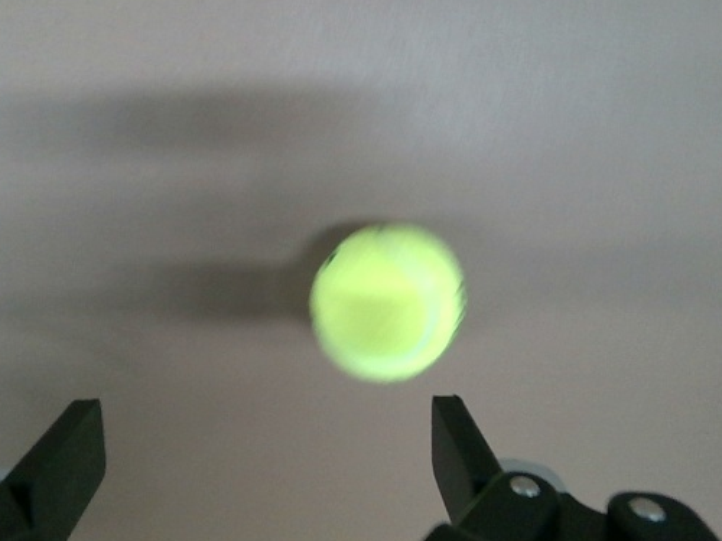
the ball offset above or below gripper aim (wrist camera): 12 mm up
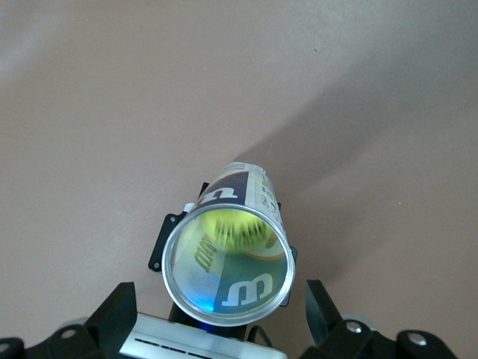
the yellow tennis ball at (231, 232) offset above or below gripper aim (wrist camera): 14 mm up
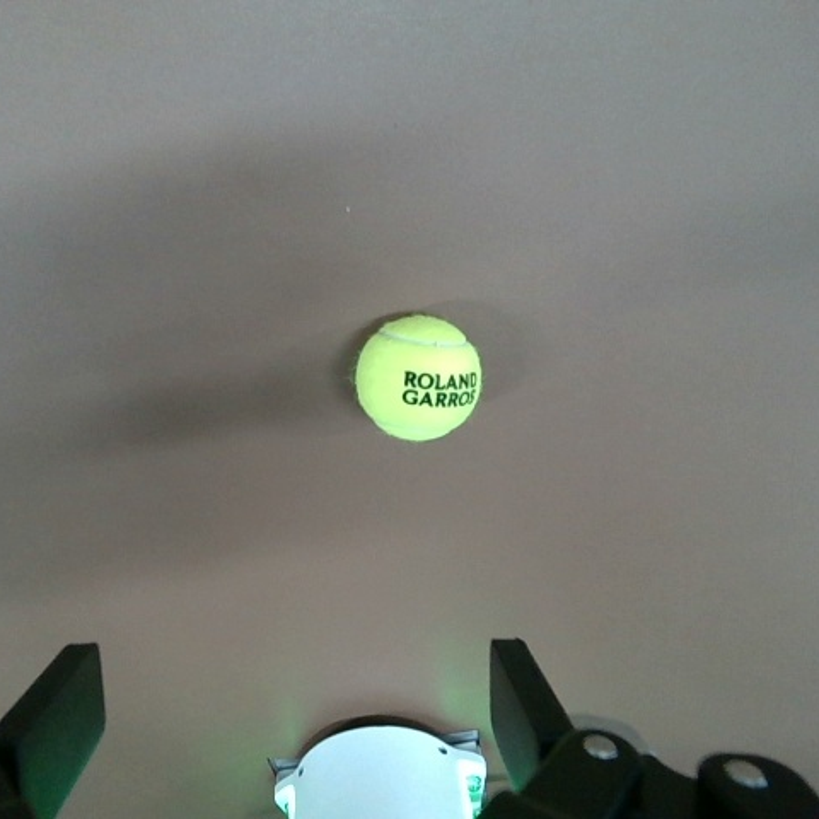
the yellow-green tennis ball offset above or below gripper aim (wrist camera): 57 mm up
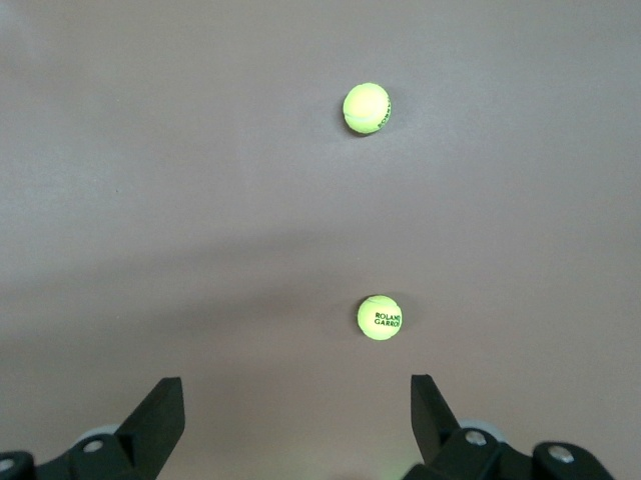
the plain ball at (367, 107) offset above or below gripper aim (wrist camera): 199 mm up
